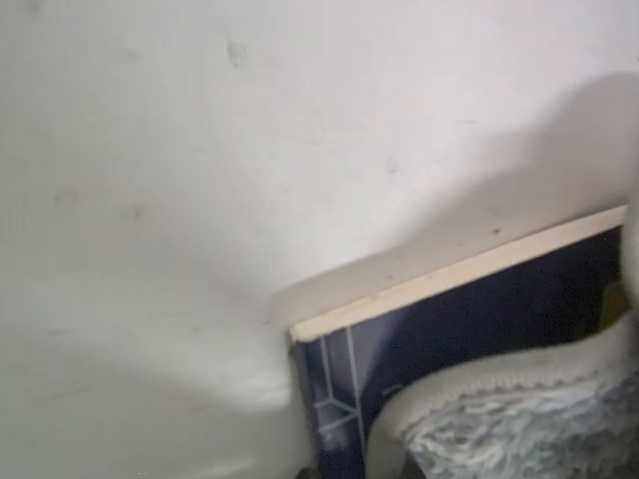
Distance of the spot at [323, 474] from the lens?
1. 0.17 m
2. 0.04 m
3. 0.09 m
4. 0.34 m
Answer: 3.
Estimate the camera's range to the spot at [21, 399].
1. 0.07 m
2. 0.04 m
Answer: 1.
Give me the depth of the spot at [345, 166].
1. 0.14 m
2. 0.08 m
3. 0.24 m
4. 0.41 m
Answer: 2.
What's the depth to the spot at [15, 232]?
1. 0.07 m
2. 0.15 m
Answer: 1.
